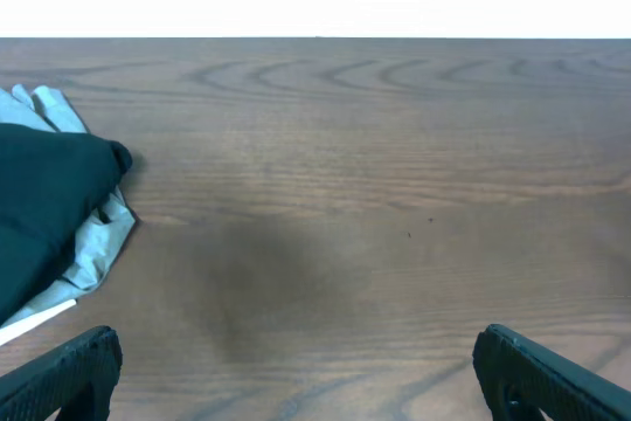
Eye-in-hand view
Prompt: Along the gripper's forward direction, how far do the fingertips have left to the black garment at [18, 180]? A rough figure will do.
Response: 0.22 meters

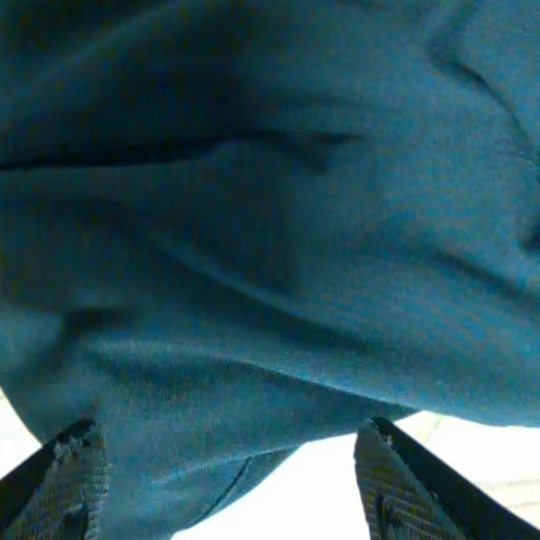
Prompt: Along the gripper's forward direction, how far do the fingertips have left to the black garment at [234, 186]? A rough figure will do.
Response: 0.09 meters

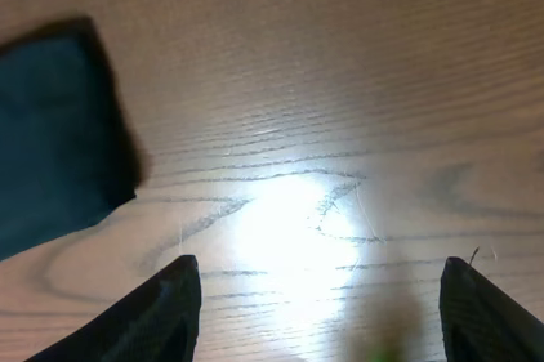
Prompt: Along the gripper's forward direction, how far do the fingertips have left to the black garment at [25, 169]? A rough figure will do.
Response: 0.17 meters

